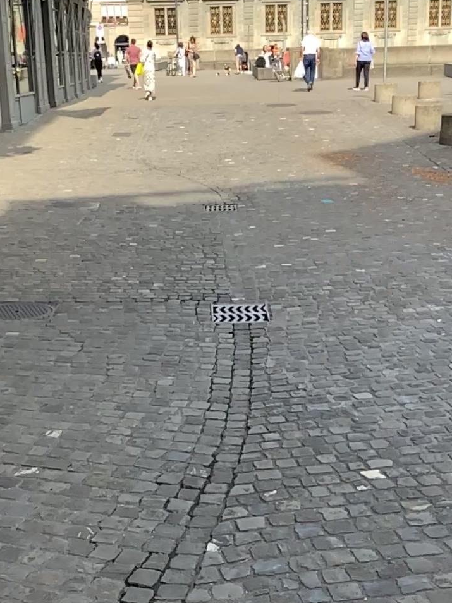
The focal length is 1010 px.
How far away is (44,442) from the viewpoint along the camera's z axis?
4329 millimetres

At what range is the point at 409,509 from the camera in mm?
3589

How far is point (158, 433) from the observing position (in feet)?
14.6

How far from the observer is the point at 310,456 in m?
4.12

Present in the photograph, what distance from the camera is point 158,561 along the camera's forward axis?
3294 millimetres

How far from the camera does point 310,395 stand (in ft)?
15.9

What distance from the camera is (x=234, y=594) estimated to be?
3.07 meters
